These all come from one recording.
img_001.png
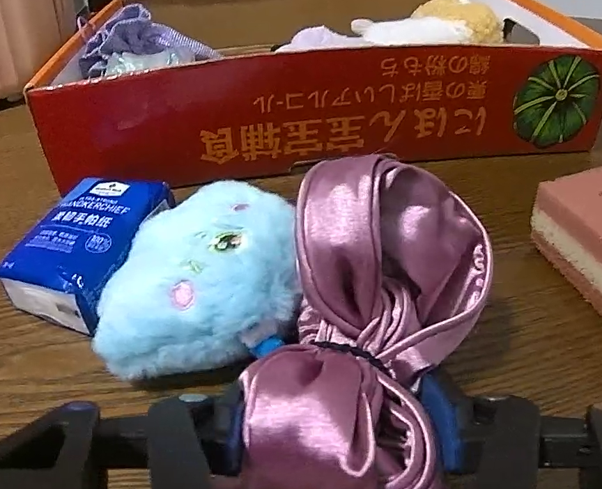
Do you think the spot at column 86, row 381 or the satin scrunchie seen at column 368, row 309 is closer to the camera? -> satin scrunchie seen at column 368, row 309
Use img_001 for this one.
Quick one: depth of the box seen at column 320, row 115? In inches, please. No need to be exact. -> 10
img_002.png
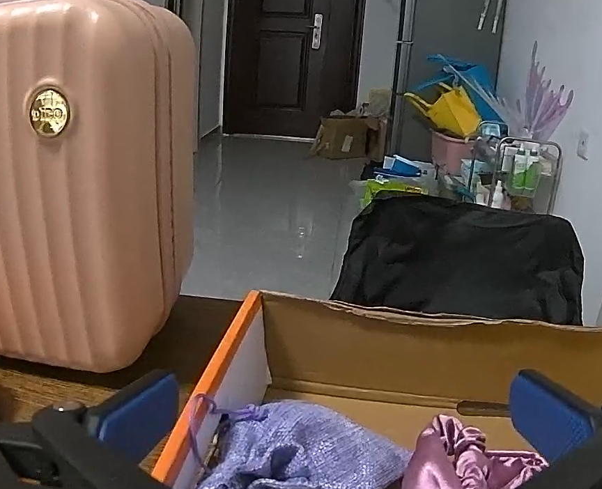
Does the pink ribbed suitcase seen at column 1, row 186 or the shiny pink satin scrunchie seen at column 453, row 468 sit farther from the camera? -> pink ribbed suitcase
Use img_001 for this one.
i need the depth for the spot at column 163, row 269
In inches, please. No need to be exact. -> 7
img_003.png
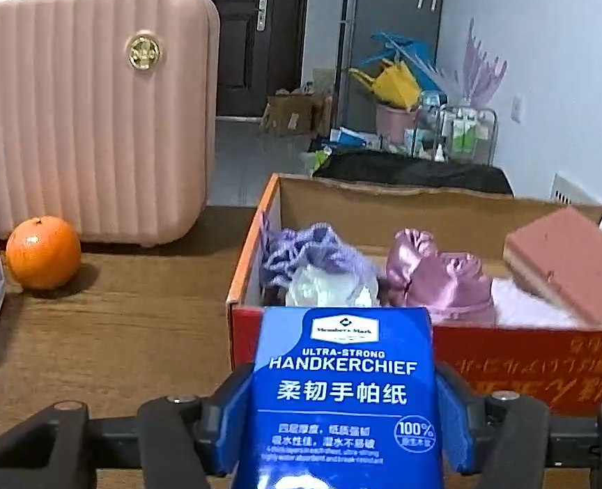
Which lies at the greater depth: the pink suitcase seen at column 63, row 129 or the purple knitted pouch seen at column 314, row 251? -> pink suitcase
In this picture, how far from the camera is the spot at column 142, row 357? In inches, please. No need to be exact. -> 13
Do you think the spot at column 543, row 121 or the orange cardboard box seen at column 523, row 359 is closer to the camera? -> orange cardboard box seen at column 523, row 359
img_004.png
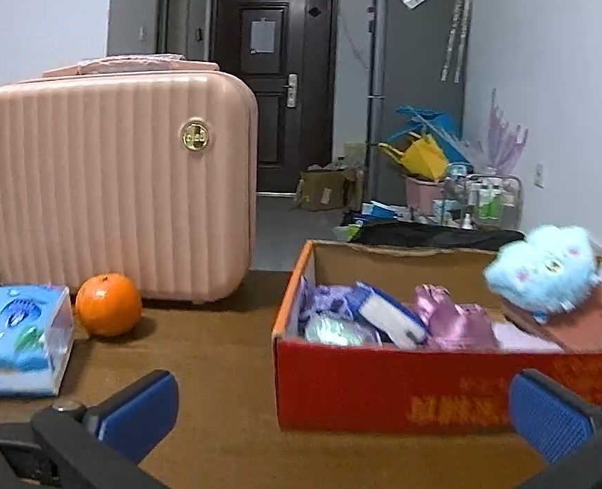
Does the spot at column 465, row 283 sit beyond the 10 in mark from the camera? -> yes
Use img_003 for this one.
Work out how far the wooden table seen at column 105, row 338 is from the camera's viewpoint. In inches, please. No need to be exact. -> 13
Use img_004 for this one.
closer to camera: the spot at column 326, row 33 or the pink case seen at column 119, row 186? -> pink case seen at column 119, row 186
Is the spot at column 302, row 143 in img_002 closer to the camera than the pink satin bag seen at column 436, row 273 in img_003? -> no
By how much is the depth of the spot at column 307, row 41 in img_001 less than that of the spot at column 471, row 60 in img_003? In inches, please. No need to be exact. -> 76
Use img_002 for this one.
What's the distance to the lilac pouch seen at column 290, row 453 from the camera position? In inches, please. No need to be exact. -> 7
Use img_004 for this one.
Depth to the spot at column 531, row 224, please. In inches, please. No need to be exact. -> 74
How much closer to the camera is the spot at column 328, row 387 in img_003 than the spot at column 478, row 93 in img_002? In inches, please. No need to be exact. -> 74
